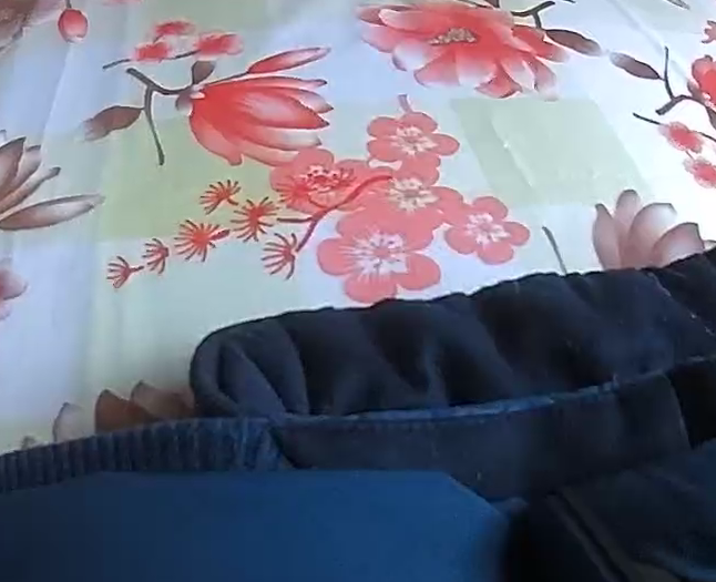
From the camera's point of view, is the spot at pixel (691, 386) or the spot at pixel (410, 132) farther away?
The spot at pixel (410, 132).
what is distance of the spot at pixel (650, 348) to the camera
146 mm.
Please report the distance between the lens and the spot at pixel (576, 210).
201 mm.
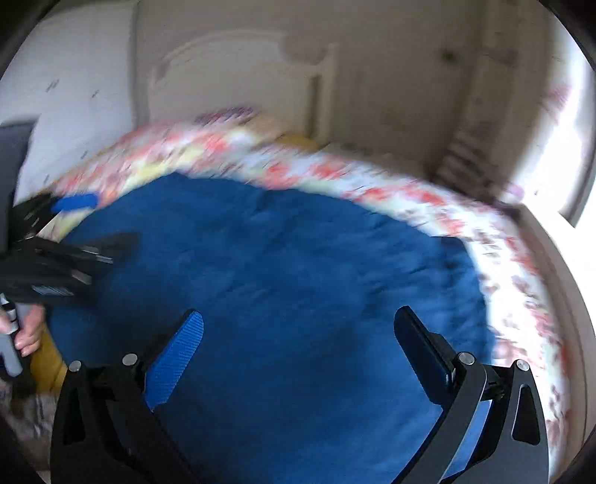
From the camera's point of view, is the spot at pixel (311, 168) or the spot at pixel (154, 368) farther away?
The spot at pixel (311, 168).
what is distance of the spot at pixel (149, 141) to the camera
460 mm.
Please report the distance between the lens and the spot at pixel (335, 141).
1148 mm.
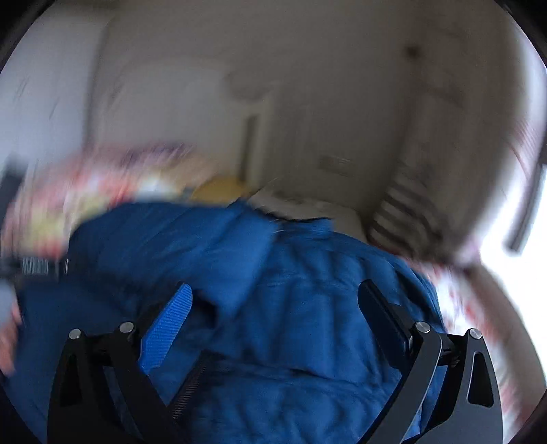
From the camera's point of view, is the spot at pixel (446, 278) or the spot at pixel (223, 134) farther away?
The spot at pixel (223, 134).
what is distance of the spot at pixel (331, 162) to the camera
1004 mm.
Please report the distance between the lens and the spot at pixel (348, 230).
829 mm.
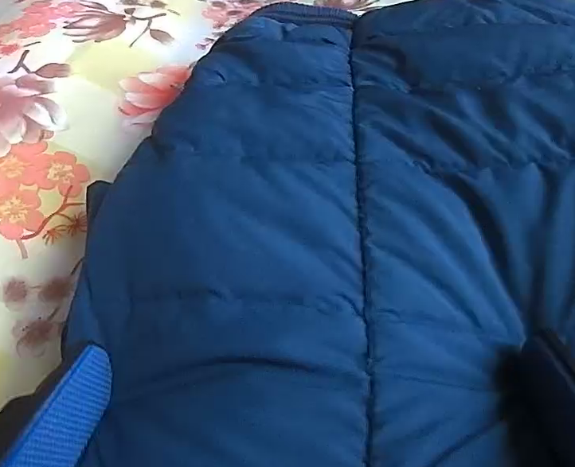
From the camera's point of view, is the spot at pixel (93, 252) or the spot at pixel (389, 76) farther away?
The spot at pixel (389, 76).
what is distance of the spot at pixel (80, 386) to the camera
98 mm.
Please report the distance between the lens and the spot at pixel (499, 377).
105 mm.
